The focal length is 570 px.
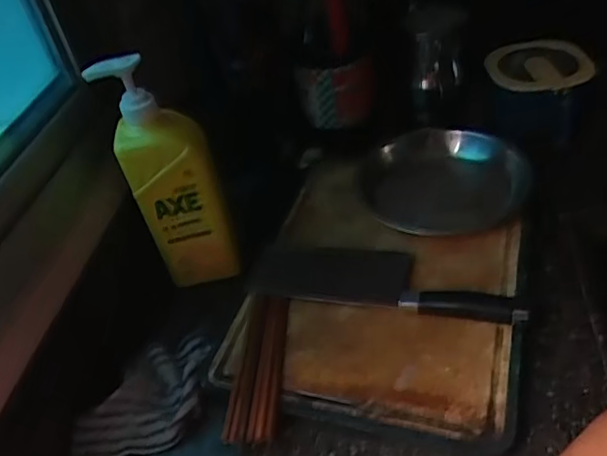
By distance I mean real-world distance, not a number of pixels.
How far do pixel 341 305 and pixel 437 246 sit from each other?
0.427 feet

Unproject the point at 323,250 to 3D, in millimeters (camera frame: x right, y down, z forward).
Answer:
(23, 26, 669)

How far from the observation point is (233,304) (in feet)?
2.27

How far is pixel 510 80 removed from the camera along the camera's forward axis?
0.76m

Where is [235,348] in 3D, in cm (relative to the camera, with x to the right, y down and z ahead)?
(-7.1, 12.6, 59.9)

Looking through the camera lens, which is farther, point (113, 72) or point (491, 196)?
point (491, 196)

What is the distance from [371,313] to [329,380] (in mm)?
90

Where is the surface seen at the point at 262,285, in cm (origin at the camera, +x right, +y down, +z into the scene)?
(-4.6, 6.5, 65.3)

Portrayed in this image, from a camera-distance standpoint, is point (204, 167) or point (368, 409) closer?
point (368, 409)

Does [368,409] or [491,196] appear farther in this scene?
[491,196]

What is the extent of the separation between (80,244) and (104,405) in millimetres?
176

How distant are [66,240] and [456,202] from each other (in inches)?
17.40

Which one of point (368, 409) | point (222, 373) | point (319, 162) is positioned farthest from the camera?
point (319, 162)

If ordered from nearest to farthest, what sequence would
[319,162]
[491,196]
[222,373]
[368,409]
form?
[368,409] < [222,373] < [491,196] < [319,162]

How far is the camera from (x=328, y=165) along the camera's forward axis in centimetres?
83.3

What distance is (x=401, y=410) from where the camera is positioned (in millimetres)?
520

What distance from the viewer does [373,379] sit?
551mm

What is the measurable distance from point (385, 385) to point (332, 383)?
0.05m

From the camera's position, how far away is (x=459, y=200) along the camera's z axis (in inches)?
26.65

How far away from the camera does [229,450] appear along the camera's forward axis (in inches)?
20.96

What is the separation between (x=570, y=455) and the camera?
0.34m

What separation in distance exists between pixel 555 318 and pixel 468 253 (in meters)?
0.11

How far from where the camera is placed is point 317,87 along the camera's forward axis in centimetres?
80.6
